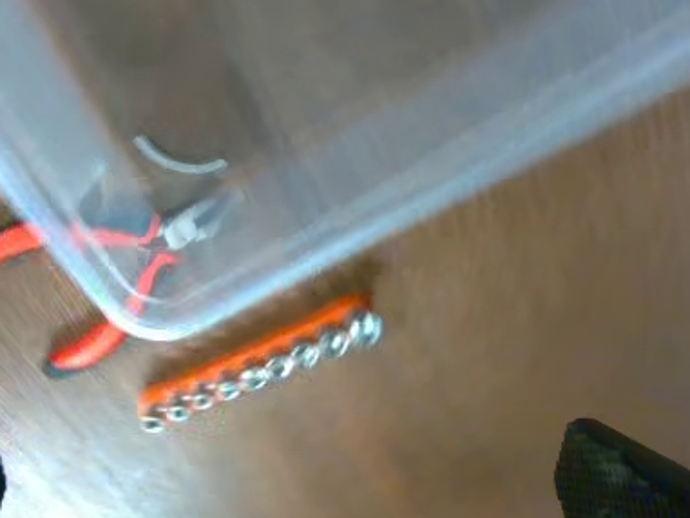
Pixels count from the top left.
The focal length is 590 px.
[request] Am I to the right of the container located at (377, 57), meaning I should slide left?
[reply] no
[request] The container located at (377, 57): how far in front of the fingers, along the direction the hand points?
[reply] I'd say 0.196 meters.
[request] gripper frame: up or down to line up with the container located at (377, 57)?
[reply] The gripper should go up.
